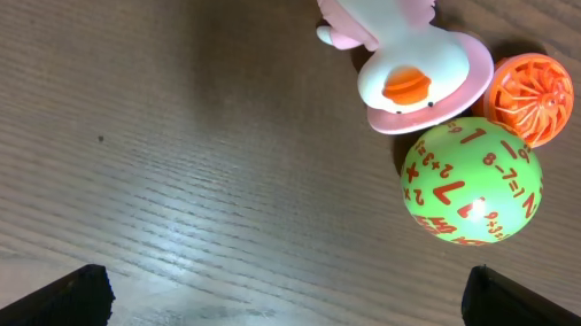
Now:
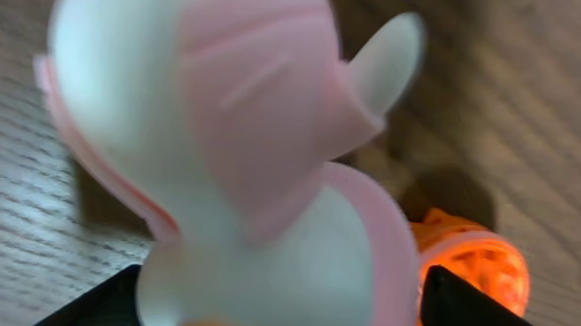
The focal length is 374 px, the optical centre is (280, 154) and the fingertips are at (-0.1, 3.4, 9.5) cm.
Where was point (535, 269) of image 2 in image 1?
out of view
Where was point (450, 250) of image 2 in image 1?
[513, 64]
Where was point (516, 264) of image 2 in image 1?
[558, 70]
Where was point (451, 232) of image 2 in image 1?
[513, 56]
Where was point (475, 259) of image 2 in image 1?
[530, 68]
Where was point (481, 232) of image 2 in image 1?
[532, 53]
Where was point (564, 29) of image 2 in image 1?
out of view
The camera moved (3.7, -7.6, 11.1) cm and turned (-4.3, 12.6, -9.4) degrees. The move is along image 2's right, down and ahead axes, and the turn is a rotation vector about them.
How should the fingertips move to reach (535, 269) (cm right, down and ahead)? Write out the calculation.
Match in image 1: out of view, so can't triangulate
Depth by eye: about 15.9 cm
Right of the camera: about 11.0 cm
Down from the camera: about 5.0 cm
From the fingertips = (right, down, depth) - fingertips = (11.0, 5.0, 15.9) - (-0.1, 3.4, 9.5) = (11.1, 1.6, 6.4) cm
Between the fingers? no
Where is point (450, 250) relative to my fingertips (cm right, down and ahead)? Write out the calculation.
Match in image 1: (513, 64)
Lens distortion: small
Without the rotation = (513, 64) rotated by (4.3, -12.6, 9.4) degrees = (426, 75)
Disparity in y = 75 - 250 = -175 px
Pixels from centre = 75 - 154 = -79 px
Depth = (focal length * move down - pixels from centre * move ahead) / disparity = (374 * (-7.6) - (-79) * 11.1) / (-175) = (-2842.4 - (-876.9)) / (-175) = -1965.5 / (-175) = 11.2 cm
Right of the camera = (x - centre x) * depth / focal length = (450 - 280) * 11.2 / 374 = 5.1 cm
Down from the camera = (y - centre y) * depth / focal length = (250 - 154) * 11.2 / 374 = 2.9 cm
From the fingertips = (right, down, depth) - fingertips = (5.1, 2.9, 11.2) - (-0.1, 3.4, 9.5) = (5.2, -0.5, 1.7) cm
Between the fingers? no
